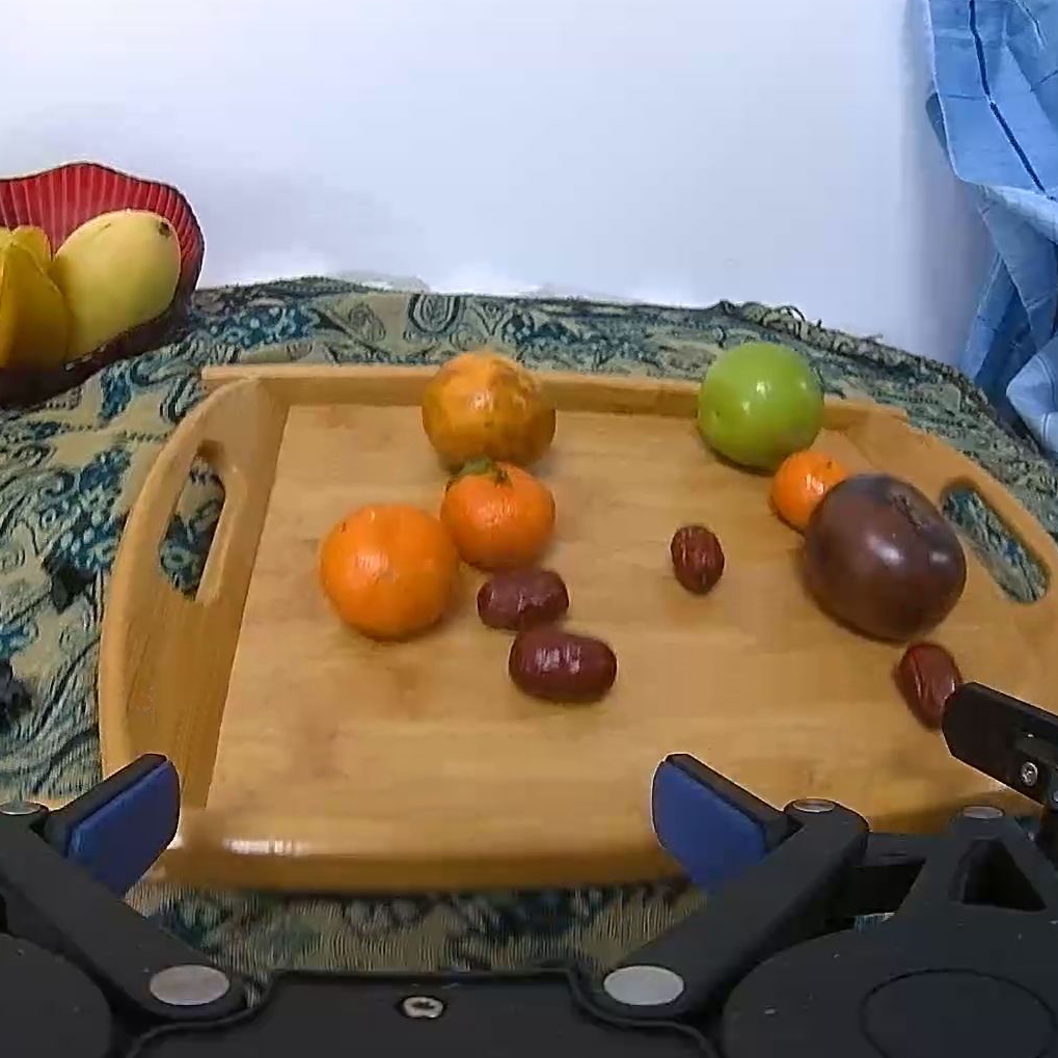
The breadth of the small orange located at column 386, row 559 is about 4.1 centimetres.
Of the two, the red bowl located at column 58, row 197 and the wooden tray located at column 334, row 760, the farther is the red bowl.
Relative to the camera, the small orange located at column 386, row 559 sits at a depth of 22.6 centimetres.
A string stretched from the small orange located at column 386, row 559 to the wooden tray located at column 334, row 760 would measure 6.0 centimetres.
